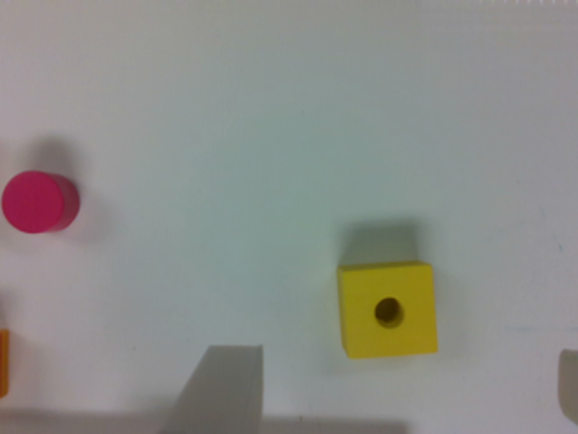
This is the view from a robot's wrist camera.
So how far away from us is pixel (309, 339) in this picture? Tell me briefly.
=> That's 33.8 cm.
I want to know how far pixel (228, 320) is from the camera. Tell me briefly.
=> That's 33.7 cm.
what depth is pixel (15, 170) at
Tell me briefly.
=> Around 33.4 cm.
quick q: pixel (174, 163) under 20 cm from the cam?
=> Nope.
